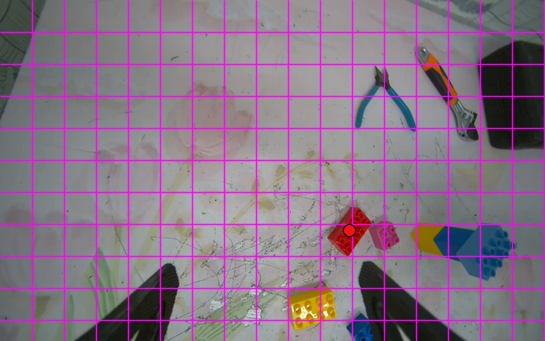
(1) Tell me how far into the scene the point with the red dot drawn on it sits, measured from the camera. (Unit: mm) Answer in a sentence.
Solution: The camera is 283 mm from the point with the red dot drawn on it.
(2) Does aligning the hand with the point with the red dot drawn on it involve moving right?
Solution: Yep.
